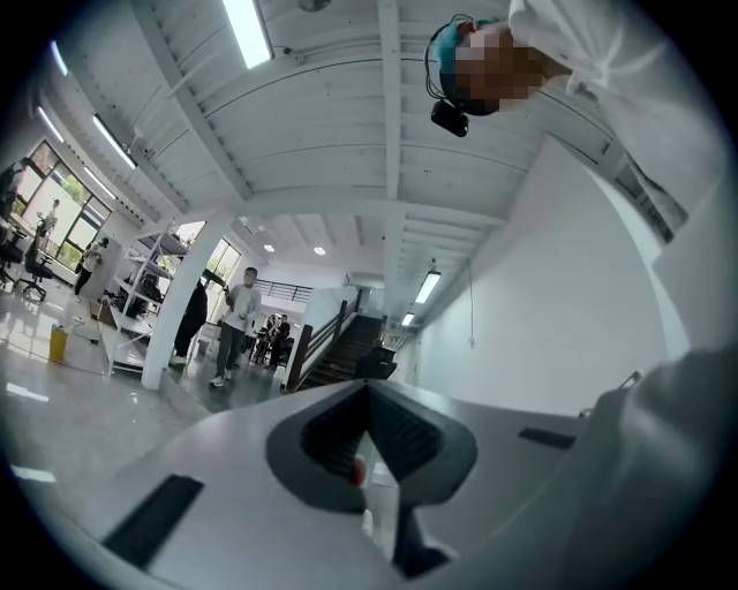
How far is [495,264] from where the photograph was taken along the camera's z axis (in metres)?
1.717

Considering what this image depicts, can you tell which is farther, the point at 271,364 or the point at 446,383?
the point at 271,364

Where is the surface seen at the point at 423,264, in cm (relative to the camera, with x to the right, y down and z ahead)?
(92.3, -53.3, 286.4)

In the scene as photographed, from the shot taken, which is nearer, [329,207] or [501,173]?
[501,173]

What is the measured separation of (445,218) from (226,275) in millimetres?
7087

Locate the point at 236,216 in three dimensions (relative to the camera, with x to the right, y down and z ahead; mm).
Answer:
(-1885, -1137, 2003)

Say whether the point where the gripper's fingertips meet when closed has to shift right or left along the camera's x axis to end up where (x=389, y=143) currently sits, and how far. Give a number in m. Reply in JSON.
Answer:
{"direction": "right", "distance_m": 0.145}

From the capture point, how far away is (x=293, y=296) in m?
5.526

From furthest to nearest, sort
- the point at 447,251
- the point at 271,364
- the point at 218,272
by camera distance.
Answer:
the point at 218,272 > the point at 271,364 > the point at 447,251

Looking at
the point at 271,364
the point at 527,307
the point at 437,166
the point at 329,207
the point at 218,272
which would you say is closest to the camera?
the point at 527,307

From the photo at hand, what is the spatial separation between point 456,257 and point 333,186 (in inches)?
78.92

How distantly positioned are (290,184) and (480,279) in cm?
269.0

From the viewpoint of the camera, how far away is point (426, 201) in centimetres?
162.8

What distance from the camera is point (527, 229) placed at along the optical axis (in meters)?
1.171

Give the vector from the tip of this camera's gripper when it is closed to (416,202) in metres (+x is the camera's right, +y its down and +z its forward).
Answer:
(0.472, -1.003, 1.500)

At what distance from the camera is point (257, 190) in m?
1.905

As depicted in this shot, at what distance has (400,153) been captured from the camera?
1308mm

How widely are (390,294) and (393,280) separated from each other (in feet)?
2.119

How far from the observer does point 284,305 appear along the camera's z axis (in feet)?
17.722

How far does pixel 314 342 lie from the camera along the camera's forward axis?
367.5cm

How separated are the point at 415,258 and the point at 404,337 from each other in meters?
3.589

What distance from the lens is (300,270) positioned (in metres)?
5.810

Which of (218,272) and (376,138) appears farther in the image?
(218,272)

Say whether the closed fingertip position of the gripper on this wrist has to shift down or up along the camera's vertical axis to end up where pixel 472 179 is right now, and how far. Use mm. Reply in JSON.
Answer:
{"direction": "up", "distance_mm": 1177}

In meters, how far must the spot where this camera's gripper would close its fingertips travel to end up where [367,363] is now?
1.777

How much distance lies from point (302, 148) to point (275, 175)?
1.860 feet

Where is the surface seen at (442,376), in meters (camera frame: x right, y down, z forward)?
(1.278, 1.420, 2.775)
